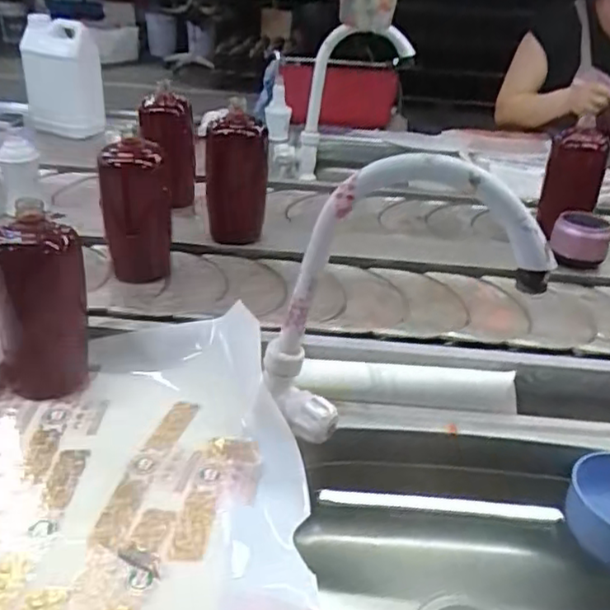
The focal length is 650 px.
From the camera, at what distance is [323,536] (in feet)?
2.087

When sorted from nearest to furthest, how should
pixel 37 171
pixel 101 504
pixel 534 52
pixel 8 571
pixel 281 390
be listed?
pixel 8 571 < pixel 101 504 < pixel 281 390 < pixel 37 171 < pixel 534 52

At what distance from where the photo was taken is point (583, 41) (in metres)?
1.661

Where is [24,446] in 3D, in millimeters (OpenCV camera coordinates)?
(-251, 126, 584)

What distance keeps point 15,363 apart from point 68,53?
38.47 inches

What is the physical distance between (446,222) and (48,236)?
0.739 m

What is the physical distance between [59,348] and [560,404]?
549 millimetres

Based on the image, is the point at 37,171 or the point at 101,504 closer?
the point at 101,504

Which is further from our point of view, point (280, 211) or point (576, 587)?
point (280, 211)

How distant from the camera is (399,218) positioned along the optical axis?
1.149m

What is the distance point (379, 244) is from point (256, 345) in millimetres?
442

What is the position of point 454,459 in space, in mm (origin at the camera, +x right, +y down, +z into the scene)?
(154, 159, 673)

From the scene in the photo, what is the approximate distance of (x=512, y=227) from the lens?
1.581ft

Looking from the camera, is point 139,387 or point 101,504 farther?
point 139,387

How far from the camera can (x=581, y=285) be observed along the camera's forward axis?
2.938 ft

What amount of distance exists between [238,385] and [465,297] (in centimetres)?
34.8

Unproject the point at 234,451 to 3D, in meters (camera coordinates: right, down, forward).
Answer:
(-0.064, 0.132, 0.588)

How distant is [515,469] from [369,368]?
0.593 ft

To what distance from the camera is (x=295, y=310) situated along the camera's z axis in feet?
1.856

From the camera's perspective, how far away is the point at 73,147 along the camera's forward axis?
155.6 cm

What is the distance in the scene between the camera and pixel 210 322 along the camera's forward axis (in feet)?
2.361

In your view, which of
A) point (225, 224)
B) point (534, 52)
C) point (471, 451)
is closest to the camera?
point (471, 451)

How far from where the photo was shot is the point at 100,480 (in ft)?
1.814
